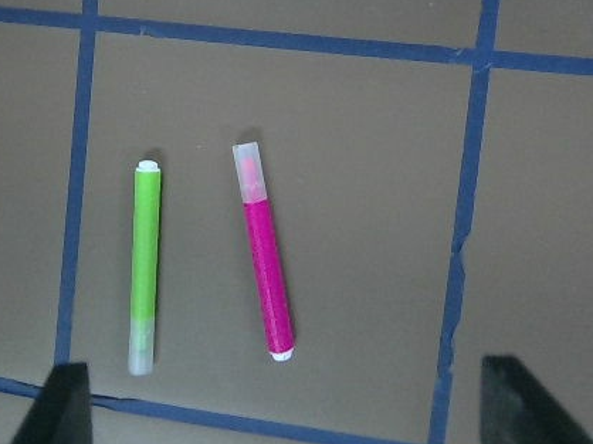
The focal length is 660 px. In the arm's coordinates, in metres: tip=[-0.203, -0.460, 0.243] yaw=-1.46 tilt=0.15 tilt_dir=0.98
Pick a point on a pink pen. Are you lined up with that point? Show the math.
Pink pen: pixel (260, 223)
Going straight down, the gripper lands at: (300, 226)
Error right in the picture ≈ -0.024 m
Error up in the picture ≈ 0.003 m
Picture right, in the arm's axes = (cos(yaw), sin(yaw)) = (cos(-1.46), sin(-1.46)) = (0.111, -0.994)
Picture up, in the arm's axes = (-sin(yaw), cos(yaw)) = (0.994, 0.111)
Move = error right × picture right + error up × picture up = -0.024 × (0.111, -0.994) + 0.003 × (0.994, 0.111) = (0.000, 0.024) m
Target = tip + move = (-0.203, -0.460) + (0.000, 0.024) = (-0.203, -0.436) m
Distance to move = √(0.000² + 0.024²) = 0.024 m
Lined up (within 0.02 m)? 0.024 ≥ 0.02, so no
